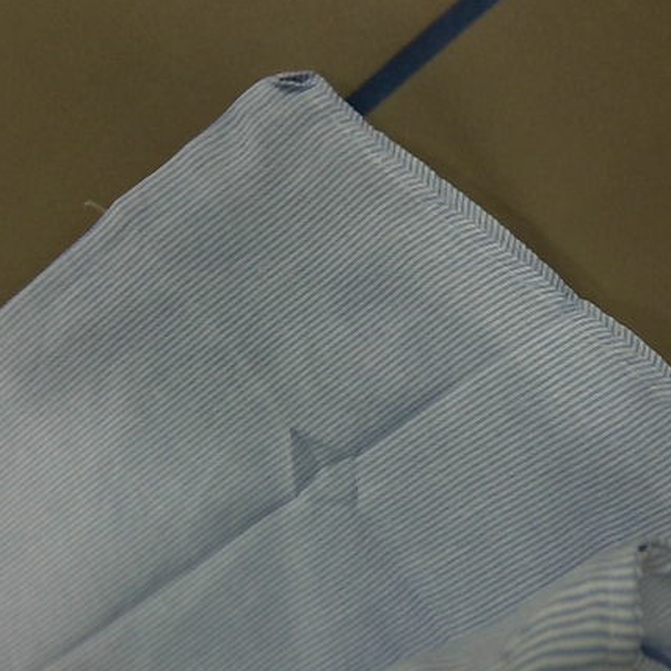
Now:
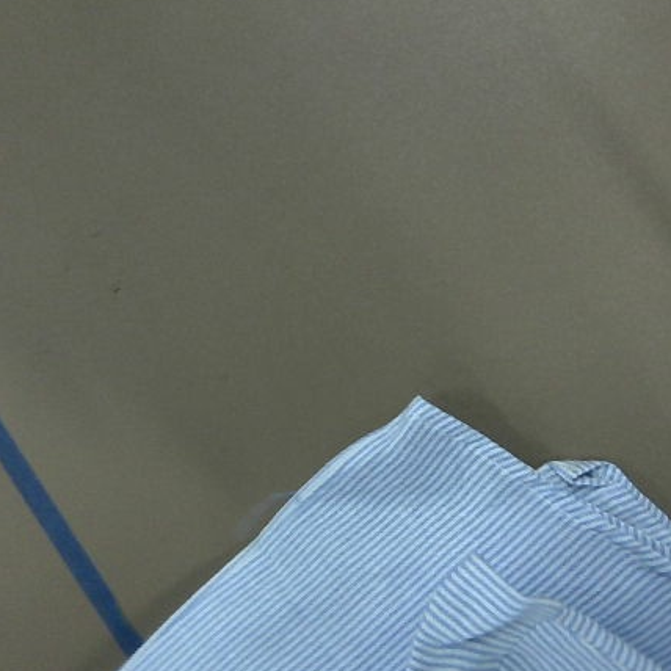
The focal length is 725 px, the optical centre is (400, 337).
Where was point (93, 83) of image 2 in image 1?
out of view
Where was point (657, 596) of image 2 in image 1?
[308, 148]
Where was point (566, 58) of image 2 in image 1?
out of view
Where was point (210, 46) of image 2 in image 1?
out of view
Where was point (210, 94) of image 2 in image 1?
out of view
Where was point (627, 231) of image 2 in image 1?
out of view
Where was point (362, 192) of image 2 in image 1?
out of view
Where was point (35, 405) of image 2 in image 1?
out of view
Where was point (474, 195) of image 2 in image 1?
out of view
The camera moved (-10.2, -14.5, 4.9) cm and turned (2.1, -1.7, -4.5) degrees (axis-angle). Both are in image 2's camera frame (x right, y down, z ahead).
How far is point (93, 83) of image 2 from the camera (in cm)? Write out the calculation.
Same point in image 1: out of view, so can't triangulate
Estimated depth ≈ 25.7 cm
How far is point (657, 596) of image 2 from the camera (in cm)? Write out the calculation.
Same point in image 1: (308, 148)
Lens distortion: small
Corrected for the turn = (308, 148) rotated by (-2.1, 1.7, 4.5) degrees = (344, 171)
Shift in y = 171 - 596 = -425 px
Pixels from centre = 171 - 337 = -166 px
Depth = (focal length · move down - pixels from centre · move ahead) / shift = (725 · (-14.5) - (-166) · 4.9) / (-425) = (-10512.5 - (-813.4)) / (-425) = -9699.1 / (-425) = 22.8 cm
